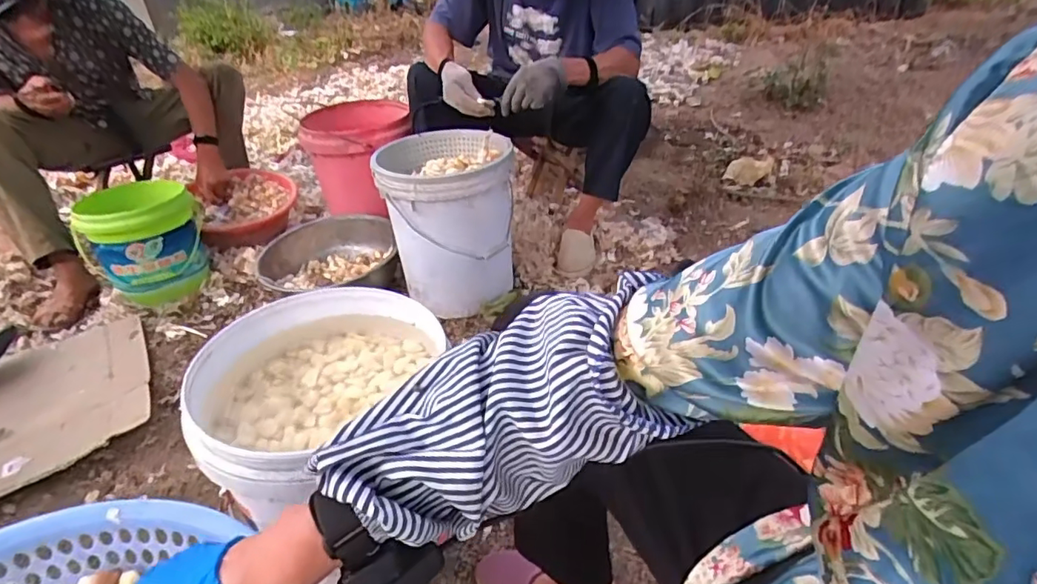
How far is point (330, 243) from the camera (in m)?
1.51
